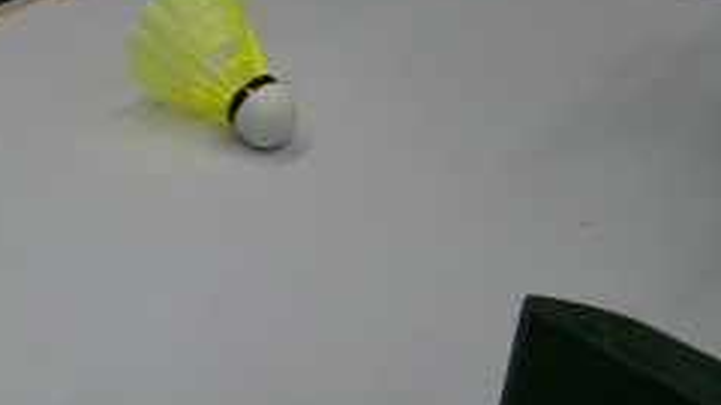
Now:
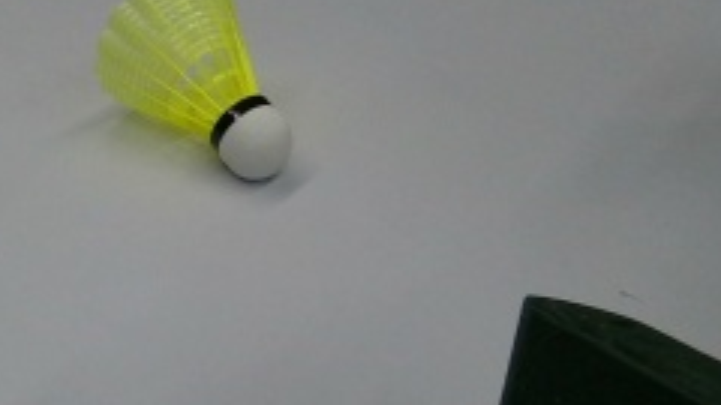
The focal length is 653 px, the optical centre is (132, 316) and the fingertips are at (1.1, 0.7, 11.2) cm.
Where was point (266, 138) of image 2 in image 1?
[274, 111]
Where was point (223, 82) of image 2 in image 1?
[237, 66]
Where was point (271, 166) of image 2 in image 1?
[280, 135]
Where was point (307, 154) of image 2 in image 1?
[312, 126]
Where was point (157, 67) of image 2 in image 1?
[180, 55]
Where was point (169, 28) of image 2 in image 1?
[190, 22]
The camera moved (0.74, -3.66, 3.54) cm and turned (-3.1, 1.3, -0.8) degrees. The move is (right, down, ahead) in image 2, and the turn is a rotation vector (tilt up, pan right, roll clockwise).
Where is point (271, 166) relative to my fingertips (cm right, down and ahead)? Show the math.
In image 1: (280, 135)
Lens distortion: small
Corrected for the turn = (280, 135) rotated by (3.1, -1.3, 0.8) degrees = (270, 99)
Disparity in y = 99 - 166 = -67 px
Pixels from centre = 99 - 316 = -217 px
Depth = (focal length · move down - pixels from centre · move ahead) / disparity = (653 · (-3.66) - (-217) · 3.54) / (-67) = (-2389.98 - (-768.18)) / (-67) = -1621.8 / (-67) = 24.2 cm
Right of the camera = (x - centre x) · depth / focal length = (271 - 132) · 24.2 / 653 = 5.2 cm
Down from the camera = (y - centre y) · depth / focal length = (166 - 316) · 24.2 / 653 = -5.6 cm
Offset = (right, down, depth) - fingertips = (5.2, -5.6, 24.2) - (1.1, 0.7, 11.2) = (4.1, -6.3, 13.0) cm
Would the fingertips close on that exact spot? no
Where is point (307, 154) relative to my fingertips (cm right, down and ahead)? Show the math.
In image 1: (312, 126)
Lens distortion: small
Corrected for the turn = (312, 126) rotated by (3.1, -1.3, 0.8) degrees = (302, 91)
Disparity in y = 91 - 154 = -63 px
Pixels from centre = 91 - 316 = -225 px
Depth = (focal length · move down - pixels from centre · move ahead) / disparity = (653 · (-3.66) - (-225) · 3.54) / (-63) = (-2389.98 - (-796.5)) / (-63) = -1593.48 / (-63) = 25.3 cm
Right of the camera = (x - centre x) · depth / focal length = (307 - 132) · 25.3 / 653 = 6.8 cm
Down from the camera = (y - centre y) · depth / focal length = (154 - 316) · 25.3 / 653 = -6.3 cm
Offset = (right, down, depth) - fingertips = (6.8, -6.3, 25.3) - (1.1, 0.7, 11.2) = (5.7, -7.0, 14.1) cm
Would the fingertips close on that exact spot? no
